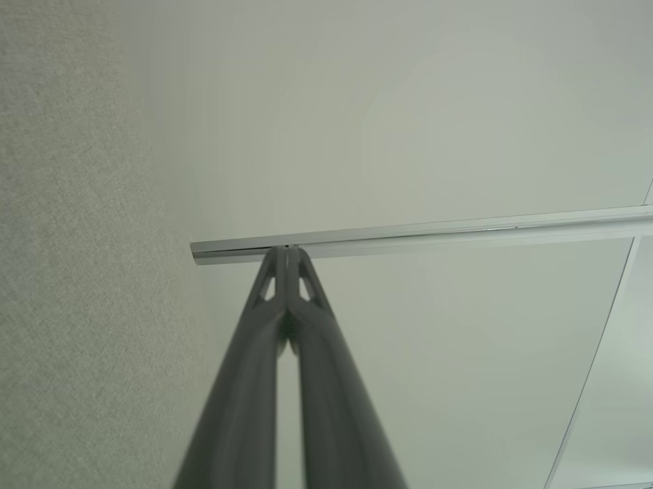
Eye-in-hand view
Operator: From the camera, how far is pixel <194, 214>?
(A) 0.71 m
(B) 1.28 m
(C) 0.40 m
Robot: (A)
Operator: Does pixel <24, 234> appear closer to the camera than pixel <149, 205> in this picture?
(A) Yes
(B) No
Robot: (A)
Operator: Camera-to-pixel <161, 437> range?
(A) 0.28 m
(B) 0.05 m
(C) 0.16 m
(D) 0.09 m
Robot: (A)
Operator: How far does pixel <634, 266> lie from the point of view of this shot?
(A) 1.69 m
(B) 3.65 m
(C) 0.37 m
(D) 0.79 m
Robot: (D)
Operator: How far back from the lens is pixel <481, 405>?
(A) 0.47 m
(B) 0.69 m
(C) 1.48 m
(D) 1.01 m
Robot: (D)
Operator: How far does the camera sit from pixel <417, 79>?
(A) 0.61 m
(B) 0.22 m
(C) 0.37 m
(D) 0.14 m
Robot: (A)
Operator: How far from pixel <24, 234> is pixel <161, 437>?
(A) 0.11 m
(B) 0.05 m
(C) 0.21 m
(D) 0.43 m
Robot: (C)
